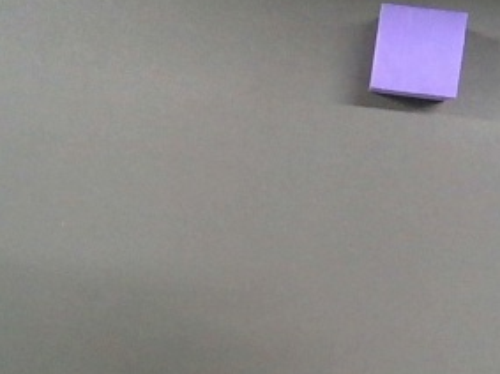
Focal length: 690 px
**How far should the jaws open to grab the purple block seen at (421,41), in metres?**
0.062 metres

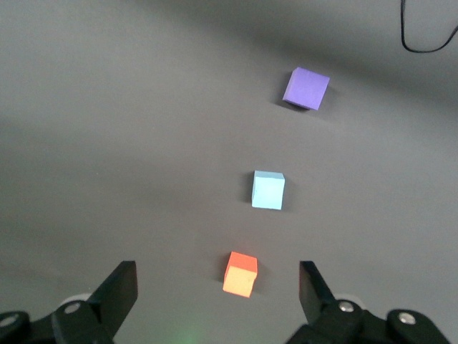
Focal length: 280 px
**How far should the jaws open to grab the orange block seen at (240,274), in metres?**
0.063 metres

